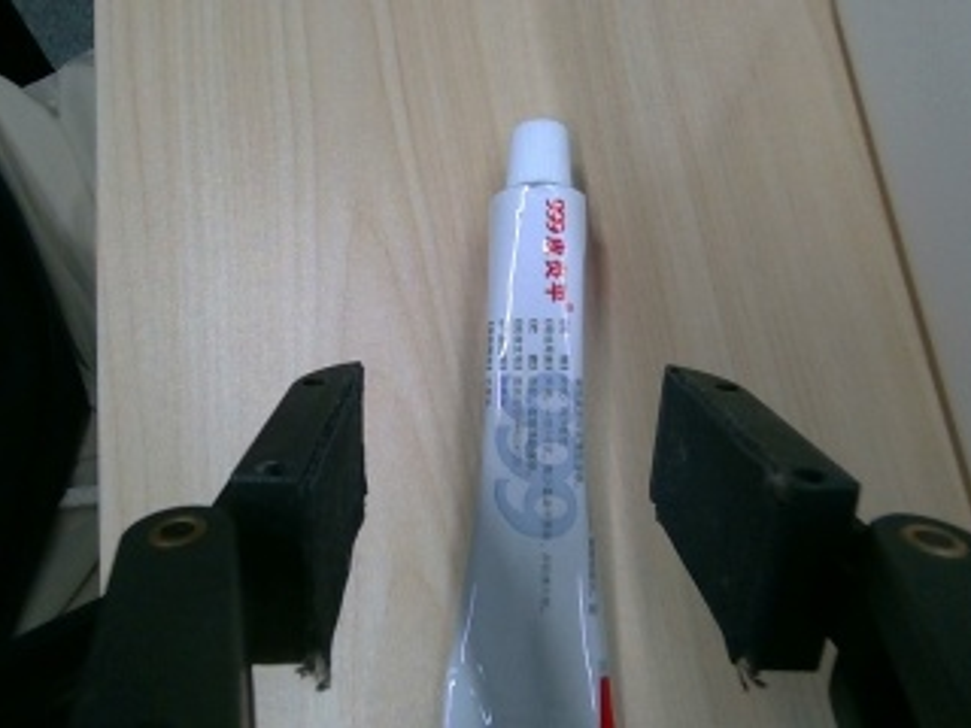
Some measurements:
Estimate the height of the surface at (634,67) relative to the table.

0.0 centimeters

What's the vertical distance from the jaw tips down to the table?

3.8 centimeters

